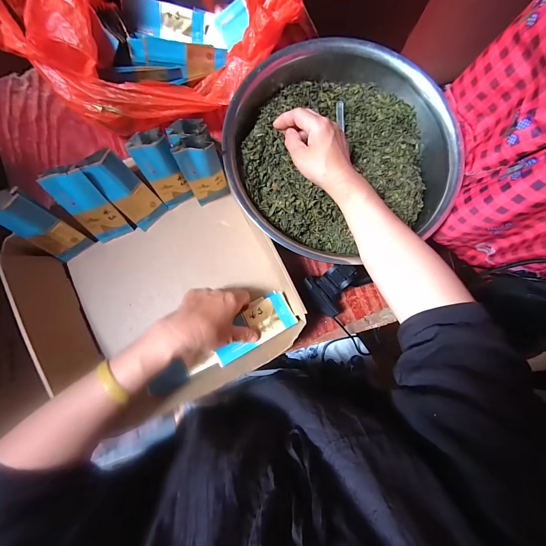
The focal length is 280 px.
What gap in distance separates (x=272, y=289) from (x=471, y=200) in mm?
296

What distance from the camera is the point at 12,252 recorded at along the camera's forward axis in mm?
378

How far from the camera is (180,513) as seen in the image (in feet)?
0.73

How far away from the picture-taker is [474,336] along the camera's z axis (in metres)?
0.26

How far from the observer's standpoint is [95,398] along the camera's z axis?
279mm

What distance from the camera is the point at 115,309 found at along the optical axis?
0.43 meters

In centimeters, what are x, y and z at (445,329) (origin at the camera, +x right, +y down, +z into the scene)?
(17.1, 5.6, 27.4)

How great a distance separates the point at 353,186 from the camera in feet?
1.12

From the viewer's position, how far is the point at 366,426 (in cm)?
26.2

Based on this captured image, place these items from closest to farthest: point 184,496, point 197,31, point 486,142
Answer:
point 184,496 < point 486,142 < point 197,31

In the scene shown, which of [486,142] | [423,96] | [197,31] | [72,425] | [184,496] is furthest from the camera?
[197,31]

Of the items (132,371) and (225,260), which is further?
(225,260)

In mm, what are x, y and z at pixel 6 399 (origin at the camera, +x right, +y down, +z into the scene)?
(-487, 230, 505)

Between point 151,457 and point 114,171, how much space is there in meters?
0.35

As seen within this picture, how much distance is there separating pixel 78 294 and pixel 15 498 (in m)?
0.28

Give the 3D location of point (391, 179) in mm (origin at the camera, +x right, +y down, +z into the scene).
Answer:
(167, -133, 392)

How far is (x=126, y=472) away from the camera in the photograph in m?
0.27

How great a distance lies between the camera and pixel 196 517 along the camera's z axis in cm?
21.5

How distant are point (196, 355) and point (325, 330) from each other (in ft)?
0.67

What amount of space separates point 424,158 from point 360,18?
1.345 ft

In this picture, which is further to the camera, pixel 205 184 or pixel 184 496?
pixel 205 184

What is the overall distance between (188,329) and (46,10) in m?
0.45

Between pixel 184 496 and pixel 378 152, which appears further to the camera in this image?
pixel 378 152
